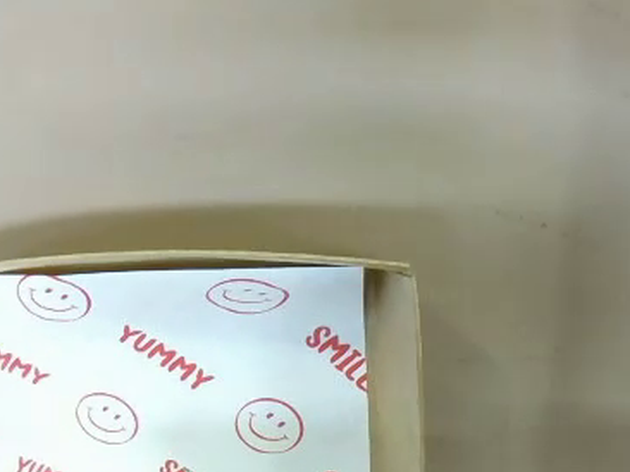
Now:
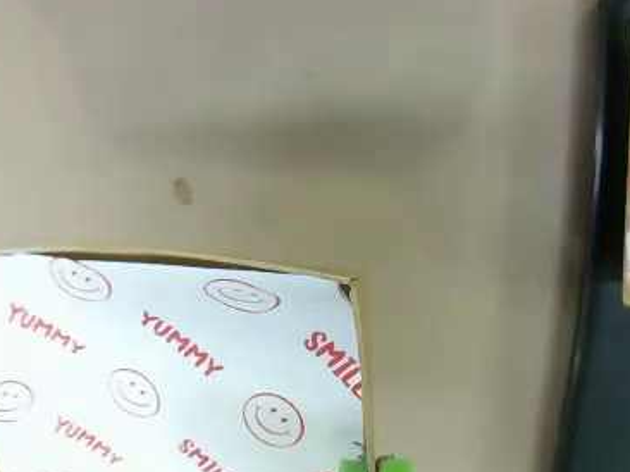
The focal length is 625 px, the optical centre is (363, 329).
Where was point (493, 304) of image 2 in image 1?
[559, 94]
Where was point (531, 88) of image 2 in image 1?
out of view
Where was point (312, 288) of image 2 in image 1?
moved
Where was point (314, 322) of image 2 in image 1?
moved
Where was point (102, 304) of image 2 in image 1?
moved
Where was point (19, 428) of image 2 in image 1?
moved
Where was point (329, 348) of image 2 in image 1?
moved
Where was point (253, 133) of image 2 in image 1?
out of view
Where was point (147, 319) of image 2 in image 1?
moved
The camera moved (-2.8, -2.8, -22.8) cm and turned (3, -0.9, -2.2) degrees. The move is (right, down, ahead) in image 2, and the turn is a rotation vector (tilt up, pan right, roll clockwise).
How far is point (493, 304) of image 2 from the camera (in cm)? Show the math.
Match in image 1: (559, 94)
Lens distortion: too large to triangulate
Depth by eye: about 35.3 cm
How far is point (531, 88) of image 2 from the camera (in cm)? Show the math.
Match in image 1: out of view, so can't triangulate
Depth by eye: about 30.8 cm
